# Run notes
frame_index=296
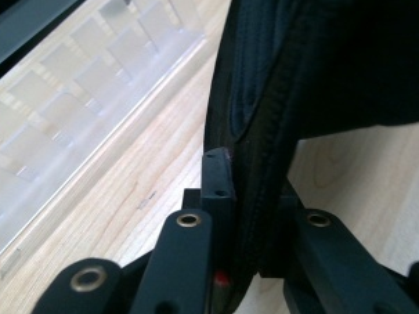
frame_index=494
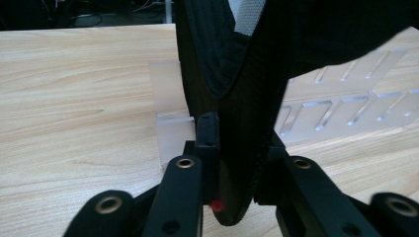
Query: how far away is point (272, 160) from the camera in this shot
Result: 3.1 inches
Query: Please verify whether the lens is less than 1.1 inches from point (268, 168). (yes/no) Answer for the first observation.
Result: No
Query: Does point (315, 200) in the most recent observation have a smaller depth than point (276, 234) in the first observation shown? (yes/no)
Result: Yes
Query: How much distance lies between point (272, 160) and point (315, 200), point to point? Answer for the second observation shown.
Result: 1.0 inches
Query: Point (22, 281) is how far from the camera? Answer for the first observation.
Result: 8.0 inches
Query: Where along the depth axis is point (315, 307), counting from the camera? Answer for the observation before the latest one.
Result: 2.8 inches
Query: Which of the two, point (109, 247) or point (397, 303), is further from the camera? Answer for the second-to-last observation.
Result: Point (109, 247)
